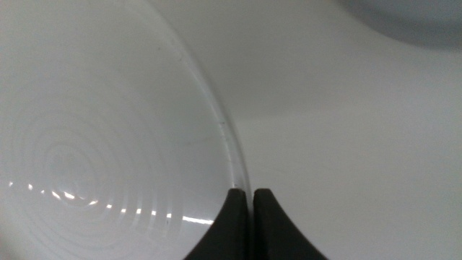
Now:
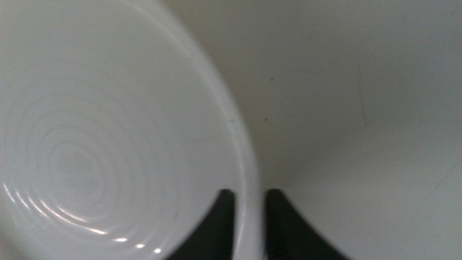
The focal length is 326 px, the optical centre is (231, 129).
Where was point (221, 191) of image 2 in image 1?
on the gripper
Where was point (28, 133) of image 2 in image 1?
[23, 138]
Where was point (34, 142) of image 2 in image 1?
[26, 143]
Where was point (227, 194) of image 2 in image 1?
on the gripper
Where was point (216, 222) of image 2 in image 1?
on the gripper
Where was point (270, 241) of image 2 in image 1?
on the gripper
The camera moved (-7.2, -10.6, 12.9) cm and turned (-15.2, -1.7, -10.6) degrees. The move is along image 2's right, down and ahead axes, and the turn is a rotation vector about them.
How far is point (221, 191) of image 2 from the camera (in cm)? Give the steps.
Match in image 1: it moves with the camera, so can't triangulate
Depth by eye ≈ 11.5 cm
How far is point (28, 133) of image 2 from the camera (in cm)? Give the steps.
Match in image 1: (23, 138)
Lens distortion: small
With the camera's turn undone = (23, 138) rotated by (15.2, 1.7, 10.6) degrees = (38, 12)
Disparity in y = 12 - 133 = -121 px
Pixels from centre = 12 - 129 = -117 px
Depth = (focal length · move down - pixels from centre · move ahead) / disparity = (326 · (-10.6) - (-117) · 12.9) / (-121) = (-3455.6 - (-1509.3)) / (-121) = -1946.3 / (-121) = 16.1 cm
